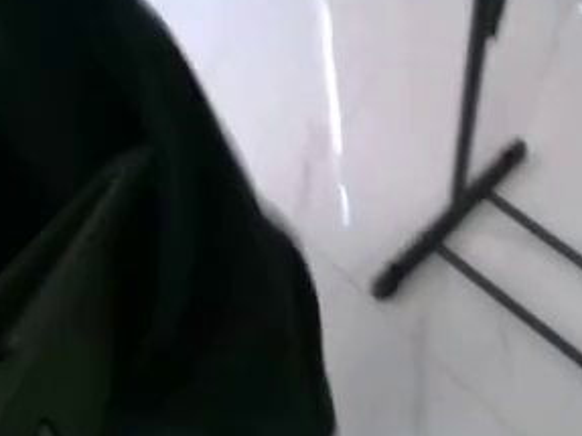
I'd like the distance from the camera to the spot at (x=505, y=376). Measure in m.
1.020 meters.

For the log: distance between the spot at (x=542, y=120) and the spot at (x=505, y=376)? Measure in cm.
51.2 centimeters.

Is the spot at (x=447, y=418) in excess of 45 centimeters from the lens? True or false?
True.

